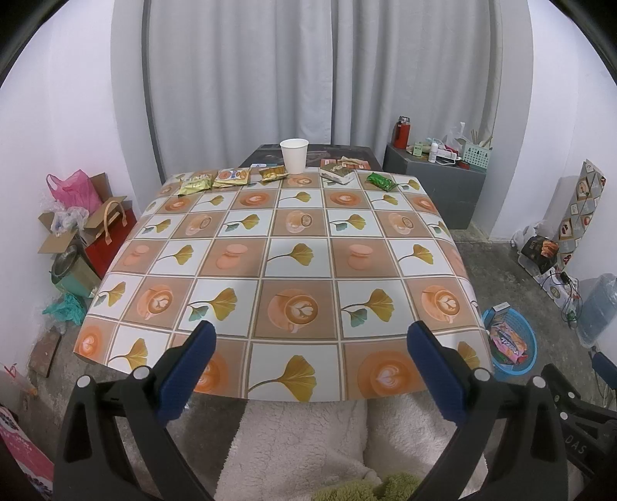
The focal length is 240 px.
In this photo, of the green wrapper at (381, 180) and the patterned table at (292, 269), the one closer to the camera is the patterned table.
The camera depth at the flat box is 56.1 cm.
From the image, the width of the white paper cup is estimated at 6.1 cm.
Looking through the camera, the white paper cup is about 56.0 cm away.
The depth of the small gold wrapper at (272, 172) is 58.3 cm.
